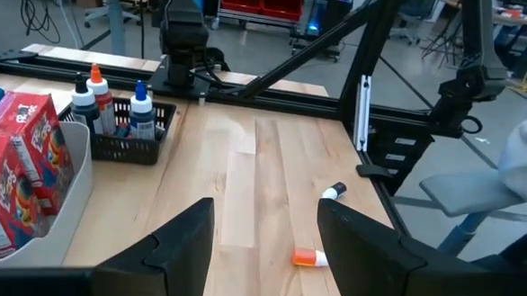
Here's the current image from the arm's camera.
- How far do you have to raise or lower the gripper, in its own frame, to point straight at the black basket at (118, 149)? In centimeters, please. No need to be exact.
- 7 centimetres down.
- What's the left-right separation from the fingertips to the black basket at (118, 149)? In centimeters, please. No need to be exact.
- 19 centimetres left.
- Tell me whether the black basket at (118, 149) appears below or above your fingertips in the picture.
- Above.
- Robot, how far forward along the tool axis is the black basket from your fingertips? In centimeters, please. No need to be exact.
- Approx. 30 centimetres.
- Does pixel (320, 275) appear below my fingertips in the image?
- Yes.
